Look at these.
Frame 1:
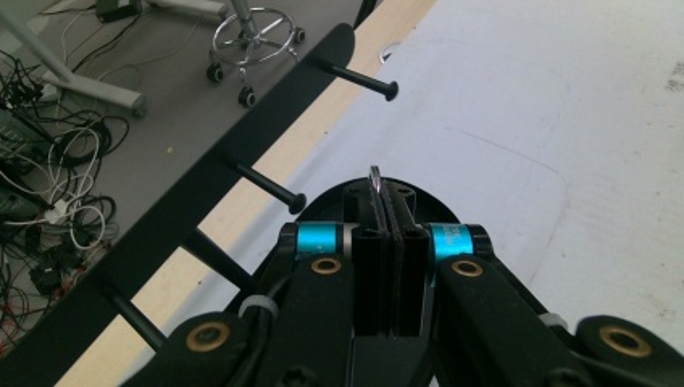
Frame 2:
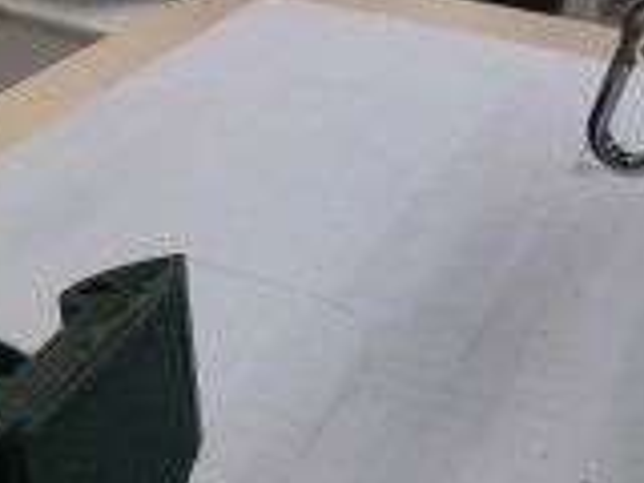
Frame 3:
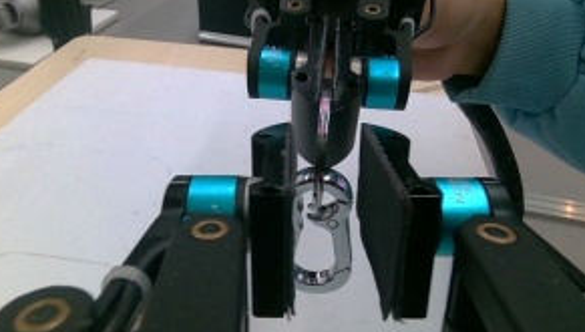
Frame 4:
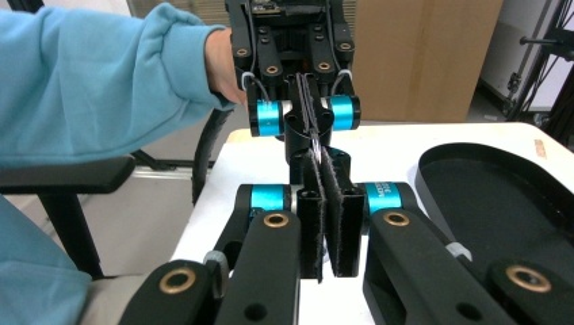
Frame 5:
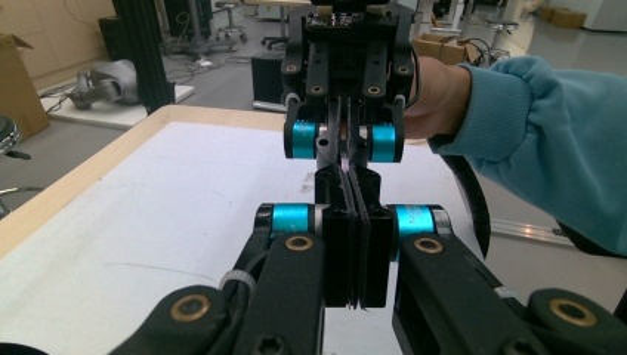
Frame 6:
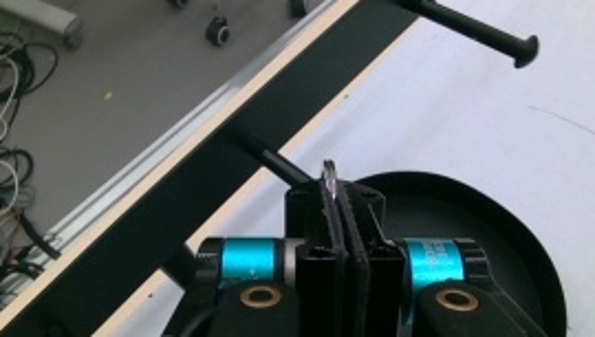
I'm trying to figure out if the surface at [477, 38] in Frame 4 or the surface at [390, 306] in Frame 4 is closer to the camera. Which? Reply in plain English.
Between the surface at [477, 38] in Frame 4 and the surface at [390, 306] in Frame 4, the one that comes first in depth is the surface at [390, 306] in Frame 4.
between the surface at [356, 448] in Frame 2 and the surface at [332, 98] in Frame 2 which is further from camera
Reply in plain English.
Out of the surface at [356, 448] in Frame 2 and the surface at [332, 98] in Frame 2, the one further from the camera is the surface at [332, 98] in Frame 2.
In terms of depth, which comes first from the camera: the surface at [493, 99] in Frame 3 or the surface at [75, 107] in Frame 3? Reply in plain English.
Checking the surface at [493, 99] in Frame 3 against the surface at [75, 107] in Frame 3, the one with less depth is the surface at [493, 99] in Frame 3.
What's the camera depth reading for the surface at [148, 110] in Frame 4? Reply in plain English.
The surface at [148, 110] in Frame 4 appears at a camera distance of 12 inches.
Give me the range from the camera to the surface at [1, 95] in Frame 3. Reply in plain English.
The distance from the camera to the surface at [1, 95] in Frame 3 is 21 inches.
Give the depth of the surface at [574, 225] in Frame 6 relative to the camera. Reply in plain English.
In camera coordinates, the surface at [574, 225] in Frame 6 has a depth of 12 inches.
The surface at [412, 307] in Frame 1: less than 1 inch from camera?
No
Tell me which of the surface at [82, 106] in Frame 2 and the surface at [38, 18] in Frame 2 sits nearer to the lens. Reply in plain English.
Between the surface at [82, 106] in Frame 2 and the surface at [38, 18] in Frame 2, the one that comes first in depth is the surface at [82, 106] in Frame 2.
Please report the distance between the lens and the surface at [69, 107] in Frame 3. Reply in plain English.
The surface at [69, 107] in Frame 3 lies at roughly 19 inches from the camera.
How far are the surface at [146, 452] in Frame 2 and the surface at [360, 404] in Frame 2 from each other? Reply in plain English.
The distance separating the surface at [146, 452] in Frame 2 and the surface at [360, 404] in Frame 2 is roughly 10 inches.
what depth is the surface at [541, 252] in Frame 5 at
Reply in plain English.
The surface at [541, 252] in Frame 5 appears at a camera distance of 49 inches.
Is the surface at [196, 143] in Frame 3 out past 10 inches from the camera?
Yes
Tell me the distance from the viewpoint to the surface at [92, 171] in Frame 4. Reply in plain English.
The camera sees the surface at [92, 171] in Frame 4 at a depth of 19 inches.
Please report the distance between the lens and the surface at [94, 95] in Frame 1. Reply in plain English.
The camera sees the surface at [94, 95] in Frame 1 at a depth of 55 inches.
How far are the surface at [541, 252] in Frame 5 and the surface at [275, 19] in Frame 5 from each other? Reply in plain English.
The surface at [541, 252] in Frame 5 and the surface at [275, 19] in Frame 5 sit about 168 inches from each other.
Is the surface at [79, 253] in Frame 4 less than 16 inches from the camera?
No
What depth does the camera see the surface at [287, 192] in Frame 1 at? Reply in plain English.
The distance between the lens and the surface at [287, 192] in Frame 1 is 5 inches.
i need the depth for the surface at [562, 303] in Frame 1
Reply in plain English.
The depth of the surface at [562, 303] in Frame 1 is 11 inches.
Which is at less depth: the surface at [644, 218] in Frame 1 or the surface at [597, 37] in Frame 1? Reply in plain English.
Between the surface at [644, 218] in Frame 1 and the surface at [597, 37] in Frame 1, the one more in the foreground is the surface at [644, 218] in Frame 1.
